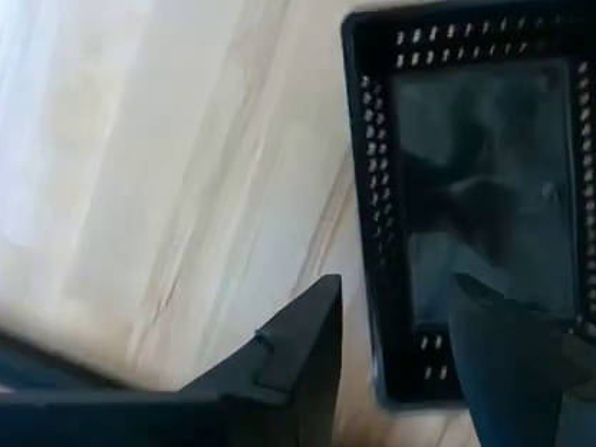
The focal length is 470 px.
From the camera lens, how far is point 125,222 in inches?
10.58

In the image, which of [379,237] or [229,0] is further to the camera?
[229,0]

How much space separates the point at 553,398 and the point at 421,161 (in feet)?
0.598

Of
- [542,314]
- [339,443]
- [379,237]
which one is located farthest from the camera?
[339,443]

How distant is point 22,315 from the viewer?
0.290 metres

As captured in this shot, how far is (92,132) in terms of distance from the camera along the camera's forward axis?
26.6 cm

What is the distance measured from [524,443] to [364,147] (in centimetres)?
13.4

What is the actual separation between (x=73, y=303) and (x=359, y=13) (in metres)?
0.224

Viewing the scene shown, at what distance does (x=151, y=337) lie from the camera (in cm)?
27.5

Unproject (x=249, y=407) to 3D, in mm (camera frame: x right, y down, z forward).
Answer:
(-4, 15, 40)

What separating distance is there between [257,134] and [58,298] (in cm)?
15.0

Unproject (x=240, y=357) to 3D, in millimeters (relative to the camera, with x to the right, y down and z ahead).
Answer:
(-8, 19, 68)

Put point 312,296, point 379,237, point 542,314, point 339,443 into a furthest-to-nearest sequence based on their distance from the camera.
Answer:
point 339,443 > point 542,314 > point 379,237 > point 312,296

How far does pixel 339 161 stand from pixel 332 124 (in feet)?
0.064

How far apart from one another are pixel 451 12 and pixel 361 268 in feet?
0.433

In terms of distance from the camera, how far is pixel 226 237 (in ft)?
0.846

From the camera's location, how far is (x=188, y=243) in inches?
10.35

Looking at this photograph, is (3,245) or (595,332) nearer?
(595,332)

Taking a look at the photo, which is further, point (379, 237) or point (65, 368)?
point (65, 368)

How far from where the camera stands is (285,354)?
68 mm

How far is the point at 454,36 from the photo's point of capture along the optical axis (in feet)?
0.605

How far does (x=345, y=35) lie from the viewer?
166 mm

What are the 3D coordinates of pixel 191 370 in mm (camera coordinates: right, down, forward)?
(-59, 83, 273)
